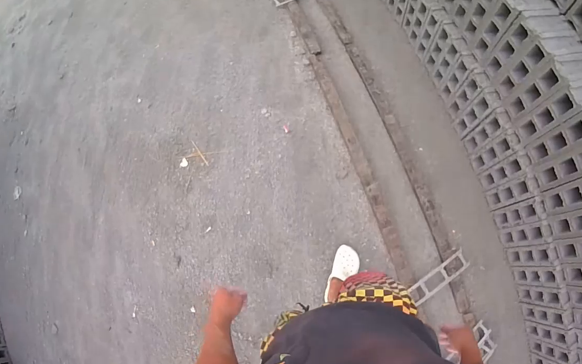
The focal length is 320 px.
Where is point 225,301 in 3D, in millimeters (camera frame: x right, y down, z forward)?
(-141, 242, 627)

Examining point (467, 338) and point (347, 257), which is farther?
point (347, 257)

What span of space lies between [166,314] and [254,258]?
0.531 m

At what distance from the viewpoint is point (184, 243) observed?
4.749 feet

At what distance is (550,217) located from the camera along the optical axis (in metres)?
0.902

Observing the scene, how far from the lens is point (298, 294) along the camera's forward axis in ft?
4.321

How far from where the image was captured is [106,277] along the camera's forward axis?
146.5 cm

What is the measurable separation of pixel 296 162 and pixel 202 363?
3.669 feet

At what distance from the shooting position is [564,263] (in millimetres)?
843

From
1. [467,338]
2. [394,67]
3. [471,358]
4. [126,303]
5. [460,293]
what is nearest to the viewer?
[471,358]

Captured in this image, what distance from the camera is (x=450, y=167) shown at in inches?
55.23

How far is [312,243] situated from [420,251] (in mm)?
480

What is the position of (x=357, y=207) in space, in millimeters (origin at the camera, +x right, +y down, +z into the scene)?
(293, 110, 1391)

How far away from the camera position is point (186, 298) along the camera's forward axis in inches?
54.34

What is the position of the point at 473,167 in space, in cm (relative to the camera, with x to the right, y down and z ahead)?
(86.2, -9.3, 136.1)

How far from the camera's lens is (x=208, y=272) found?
1405 millimetres

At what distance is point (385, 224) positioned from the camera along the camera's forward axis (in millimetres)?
1330

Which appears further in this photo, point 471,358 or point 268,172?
point 268,172

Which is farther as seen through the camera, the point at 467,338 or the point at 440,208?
the point at 440,208

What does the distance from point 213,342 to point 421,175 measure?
1191mm

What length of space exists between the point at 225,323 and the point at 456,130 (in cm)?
137.9

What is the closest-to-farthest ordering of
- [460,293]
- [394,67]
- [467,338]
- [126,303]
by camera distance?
[467,338] < [460,293] < [126,303] < [394,67]

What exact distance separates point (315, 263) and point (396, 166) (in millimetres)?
574
